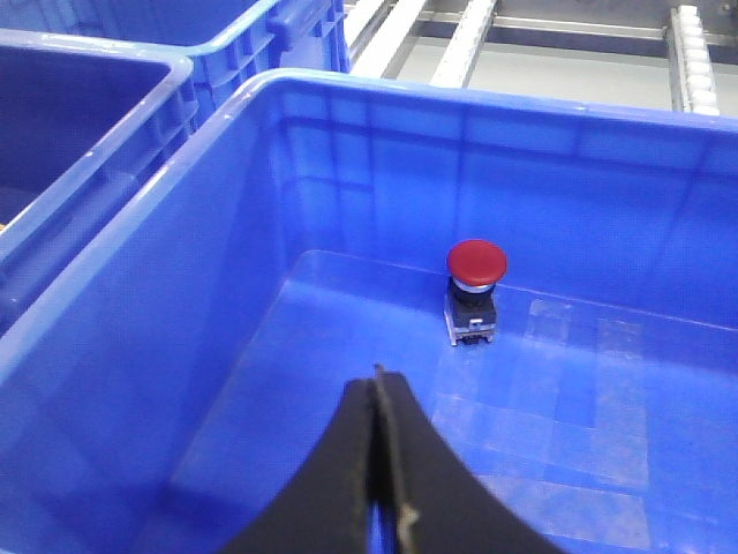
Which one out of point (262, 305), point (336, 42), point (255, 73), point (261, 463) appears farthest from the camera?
point (336, 42)

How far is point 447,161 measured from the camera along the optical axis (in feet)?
1.201

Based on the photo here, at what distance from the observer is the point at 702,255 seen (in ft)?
1.167

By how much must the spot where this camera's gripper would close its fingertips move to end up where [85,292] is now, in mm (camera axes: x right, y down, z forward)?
(-122, -20, 123)

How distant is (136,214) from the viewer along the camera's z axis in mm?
271

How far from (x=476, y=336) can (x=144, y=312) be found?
0.216 metres

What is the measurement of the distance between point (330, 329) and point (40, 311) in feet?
0.688

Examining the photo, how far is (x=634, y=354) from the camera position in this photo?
14.99 inches

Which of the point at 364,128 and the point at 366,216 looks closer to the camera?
the point at 364,128

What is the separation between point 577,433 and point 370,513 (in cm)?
30.2

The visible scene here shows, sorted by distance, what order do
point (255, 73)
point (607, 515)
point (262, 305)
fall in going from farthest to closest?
1. point (255, 73)
2. point (262, 305)
3. point (607, 515)

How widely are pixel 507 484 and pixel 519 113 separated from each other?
21.4 cm

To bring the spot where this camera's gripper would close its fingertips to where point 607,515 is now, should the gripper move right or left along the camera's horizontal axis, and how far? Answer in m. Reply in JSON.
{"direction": "right", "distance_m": 0.127}

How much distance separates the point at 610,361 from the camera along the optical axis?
37.8 cm

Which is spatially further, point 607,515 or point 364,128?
point 364,128

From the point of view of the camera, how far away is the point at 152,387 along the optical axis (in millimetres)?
298

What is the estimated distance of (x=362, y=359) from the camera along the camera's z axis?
1.282 ft

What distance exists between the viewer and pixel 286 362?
15.33 inches

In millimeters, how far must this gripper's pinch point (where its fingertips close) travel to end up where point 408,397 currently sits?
19

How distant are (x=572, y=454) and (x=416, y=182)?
0.196m

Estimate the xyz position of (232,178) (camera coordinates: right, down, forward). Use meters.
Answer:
(-0.085, -0.052, 0.340)

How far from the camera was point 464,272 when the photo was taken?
34.7 cm

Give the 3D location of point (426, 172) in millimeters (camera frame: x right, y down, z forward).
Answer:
(35, -62, 378)

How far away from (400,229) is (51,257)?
229 millimetres

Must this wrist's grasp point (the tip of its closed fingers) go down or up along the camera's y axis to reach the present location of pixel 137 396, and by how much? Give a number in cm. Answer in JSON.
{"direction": "down", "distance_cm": 3.4}

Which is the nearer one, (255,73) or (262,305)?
(262,305)

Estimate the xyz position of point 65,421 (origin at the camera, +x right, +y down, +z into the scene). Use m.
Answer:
(-0.130, 0.066, 0.240)
